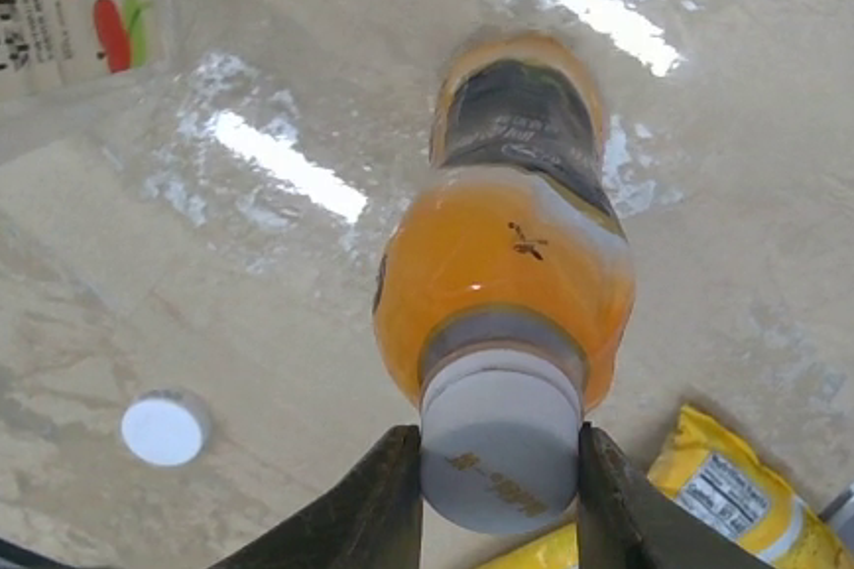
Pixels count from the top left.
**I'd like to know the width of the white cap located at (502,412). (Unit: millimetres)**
~27 millimetres

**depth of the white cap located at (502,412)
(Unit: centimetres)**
~13.2 centimetres

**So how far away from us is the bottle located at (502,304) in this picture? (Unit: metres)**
~0.146 metres

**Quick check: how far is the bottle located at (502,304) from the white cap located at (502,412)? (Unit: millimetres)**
~23 millimetres

